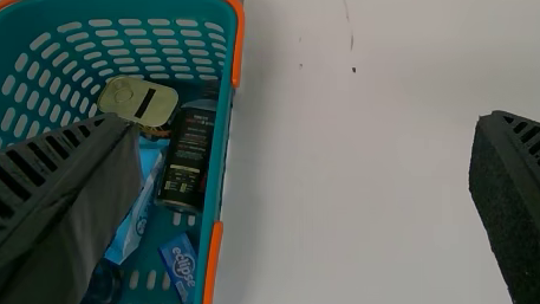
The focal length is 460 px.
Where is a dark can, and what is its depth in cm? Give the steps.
Pixel: (183, 181)
Opposite edges: (178, 209), (194, 107)
Apparent size = √((194 - 178)² + (209 - 107)²) = 103 px
Actual size ≈ 11.9 cm
Depth = focal length · actual size / apparent size = 460 · 11.9 / 103 = 53.1 cm
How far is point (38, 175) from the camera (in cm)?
9.0
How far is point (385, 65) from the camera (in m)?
0.505
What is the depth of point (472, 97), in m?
0.488
